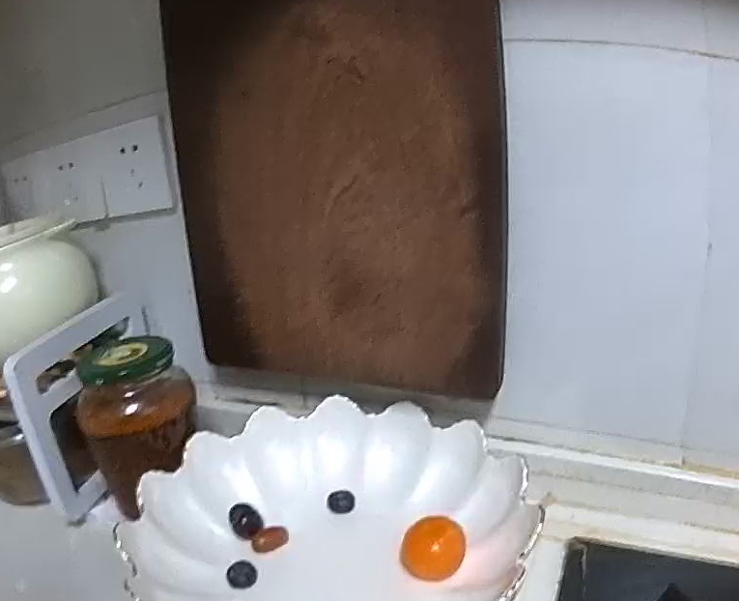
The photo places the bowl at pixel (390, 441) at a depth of 48.9 cm.
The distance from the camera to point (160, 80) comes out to 49.6 cm.
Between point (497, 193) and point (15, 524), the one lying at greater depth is point (15, 524).
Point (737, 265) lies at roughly 37.0 cm from the camera.
